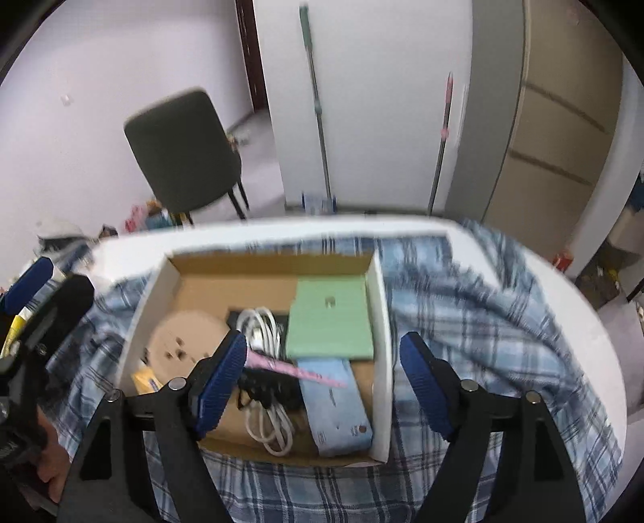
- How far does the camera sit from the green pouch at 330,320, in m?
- The green pouch at 330,320 sits about 0.212 m away.
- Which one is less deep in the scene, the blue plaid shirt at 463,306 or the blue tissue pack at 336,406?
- The closer one is the blue tissue pack.
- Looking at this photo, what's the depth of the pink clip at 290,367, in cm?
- I'd say 16.9 cm.
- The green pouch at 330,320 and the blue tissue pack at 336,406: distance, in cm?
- Looks like 7.7 cm.
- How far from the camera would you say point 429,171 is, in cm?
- I'd say 115.8 cm.
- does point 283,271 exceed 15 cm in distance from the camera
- yes
